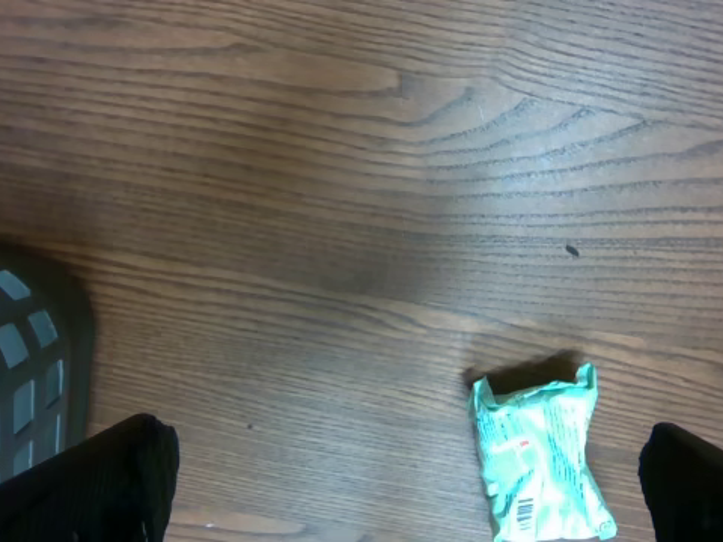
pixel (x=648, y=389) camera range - 11.0 inches
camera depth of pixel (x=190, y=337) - 11.7 inches
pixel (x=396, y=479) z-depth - 12.2 inches
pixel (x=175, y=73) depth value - 10.3 inches
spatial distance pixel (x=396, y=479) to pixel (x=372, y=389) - 2.5 inches
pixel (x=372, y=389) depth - 11.6 inches
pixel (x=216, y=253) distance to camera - 11.2 inches
